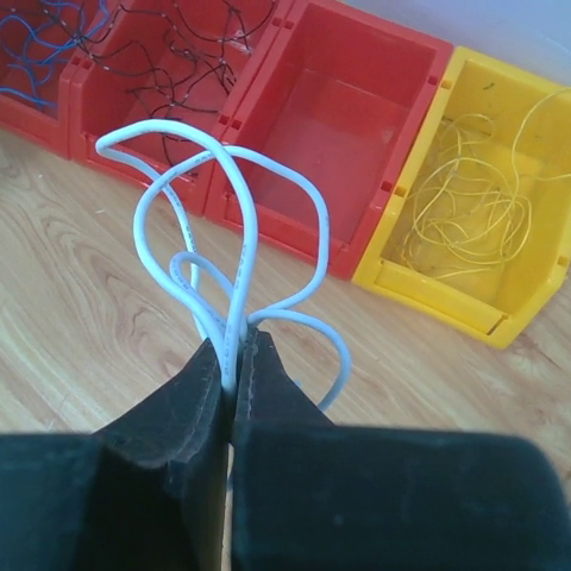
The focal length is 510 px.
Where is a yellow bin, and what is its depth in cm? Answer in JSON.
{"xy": [487, 89], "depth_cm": 37.5}
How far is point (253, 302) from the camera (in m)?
0.408
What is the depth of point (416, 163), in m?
0.342
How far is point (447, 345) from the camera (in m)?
0.394
